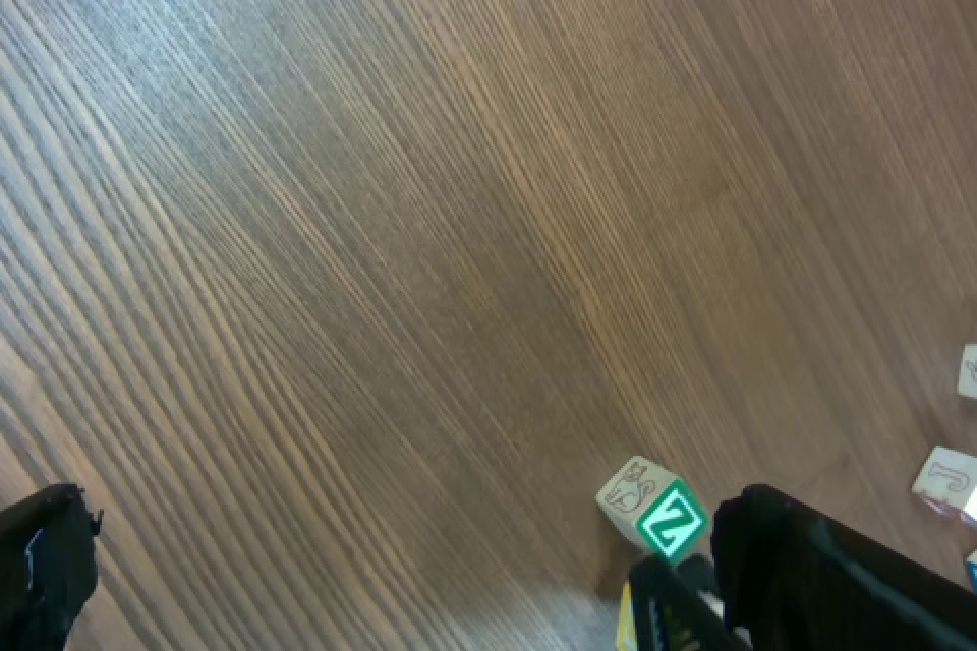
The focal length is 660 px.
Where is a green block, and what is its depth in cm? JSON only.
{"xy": [674, 519], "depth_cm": 28.6}
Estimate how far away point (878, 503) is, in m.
0.36
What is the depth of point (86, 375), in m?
0.24
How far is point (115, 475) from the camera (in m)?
0.25
